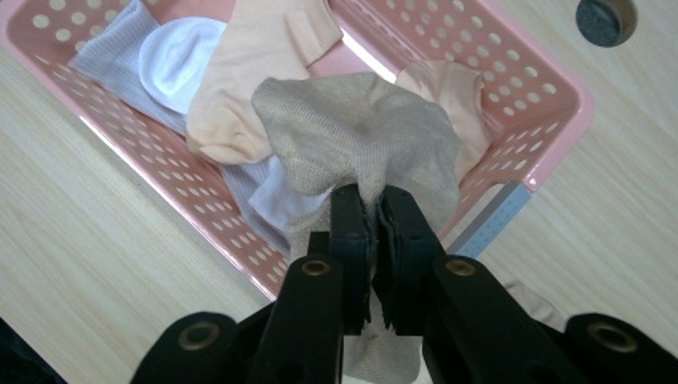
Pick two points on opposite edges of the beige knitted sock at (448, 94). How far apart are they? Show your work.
True size ≈ 8.3 cm
Endpoints: (427, 61), (485, 151)
Size in pixels = √((485 - 427)² + (151 - 61)²) = 107 px
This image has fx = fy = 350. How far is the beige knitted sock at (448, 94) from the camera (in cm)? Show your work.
Distance = focal length · true size / size in pixels = 350 · 8.3 / 107 = 27.1 cm
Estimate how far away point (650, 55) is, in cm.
28.7
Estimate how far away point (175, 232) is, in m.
0.28
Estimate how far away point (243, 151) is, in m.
0.26
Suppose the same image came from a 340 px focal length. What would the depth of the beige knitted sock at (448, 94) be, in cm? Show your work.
Distance = focal length · true size / size in pixels = 340 · 8.3 / 107 = 26.4 cm
